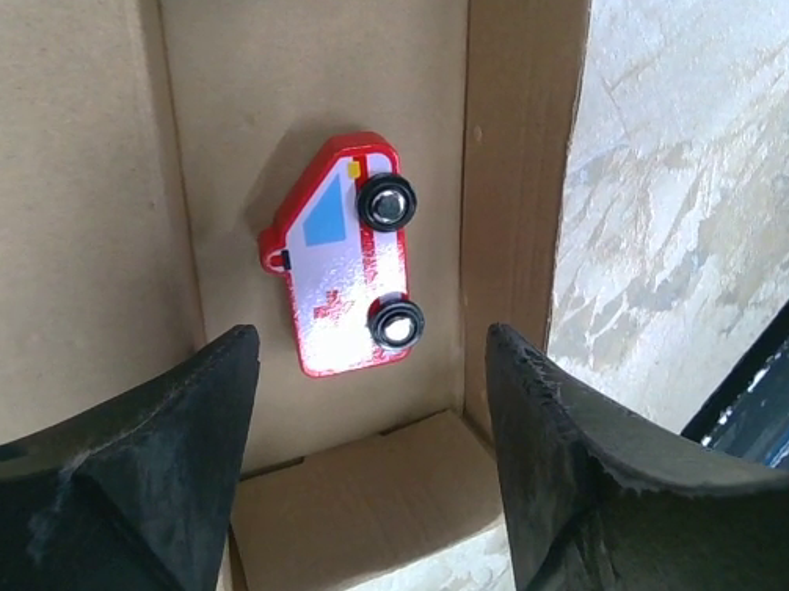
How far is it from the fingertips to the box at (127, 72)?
79 millimeters
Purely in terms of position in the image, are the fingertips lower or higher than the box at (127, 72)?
lower
